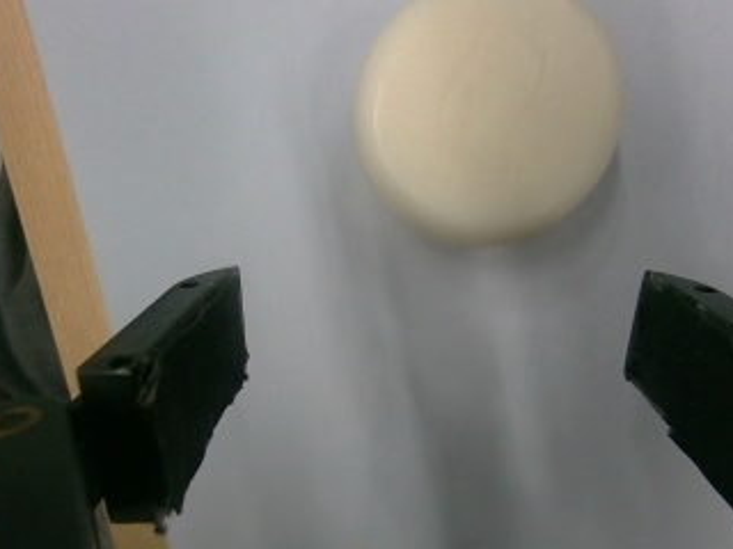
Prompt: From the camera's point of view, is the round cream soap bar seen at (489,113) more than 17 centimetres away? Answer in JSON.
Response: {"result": false}

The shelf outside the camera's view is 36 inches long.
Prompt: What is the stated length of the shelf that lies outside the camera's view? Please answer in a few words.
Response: 36 inches

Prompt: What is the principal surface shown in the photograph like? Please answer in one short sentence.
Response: It is a smooth, pale grey surface with a light wooden strip along its left side.

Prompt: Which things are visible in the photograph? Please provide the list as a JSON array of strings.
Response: ["round cream-coloured object", "black gripper fingers", "pale grey surface", "light wooden strip", "dark material at the left edge"]

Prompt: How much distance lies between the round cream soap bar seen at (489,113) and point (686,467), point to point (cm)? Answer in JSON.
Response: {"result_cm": 13.3}

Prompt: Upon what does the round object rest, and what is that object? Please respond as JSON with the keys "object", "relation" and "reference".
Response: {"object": "round cream-coloured object", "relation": "on", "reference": "pale grey surface"}

